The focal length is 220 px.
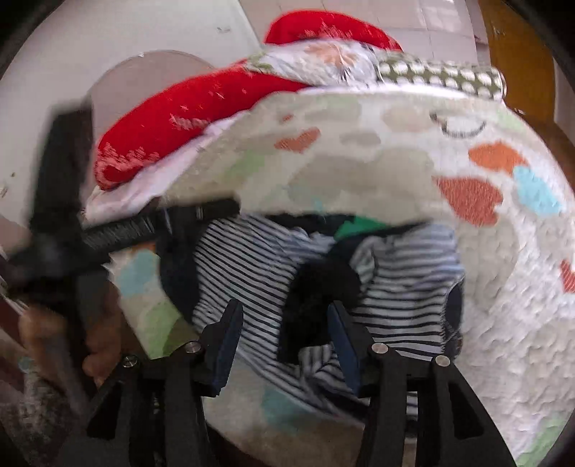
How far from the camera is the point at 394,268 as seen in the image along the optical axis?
0.129 metres

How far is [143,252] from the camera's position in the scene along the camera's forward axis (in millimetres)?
320

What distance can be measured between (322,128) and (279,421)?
17.26 inches

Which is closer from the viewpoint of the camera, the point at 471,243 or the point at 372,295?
the point at 372,295

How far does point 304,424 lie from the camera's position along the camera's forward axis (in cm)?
12.2

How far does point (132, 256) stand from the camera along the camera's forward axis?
1.053ft

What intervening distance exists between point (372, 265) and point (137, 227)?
14.1 centimetres

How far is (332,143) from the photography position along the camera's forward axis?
12.84 inches

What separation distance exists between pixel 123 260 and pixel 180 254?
0.196 meters

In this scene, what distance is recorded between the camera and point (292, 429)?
122 mm

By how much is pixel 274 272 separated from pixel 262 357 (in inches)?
3.08

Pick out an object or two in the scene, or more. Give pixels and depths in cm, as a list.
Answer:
- quilt (413, 169): 23.1 cm
- pants (252, 273): 20.8 cm

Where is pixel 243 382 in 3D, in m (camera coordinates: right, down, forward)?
(-0.034, 0.112, 0.159)

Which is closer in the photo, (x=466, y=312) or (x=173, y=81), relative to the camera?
(x=466, y=312)

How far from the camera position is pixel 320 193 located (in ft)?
0.854

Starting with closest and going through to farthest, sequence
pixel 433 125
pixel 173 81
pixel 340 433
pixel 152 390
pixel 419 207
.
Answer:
pixel 152 390
pixel 340 433
pixel 419 207
pixel 433 125
pixel 173 81

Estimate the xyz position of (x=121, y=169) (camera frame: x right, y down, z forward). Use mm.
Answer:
(-637, -309, 654)

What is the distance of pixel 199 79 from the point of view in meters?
0.581
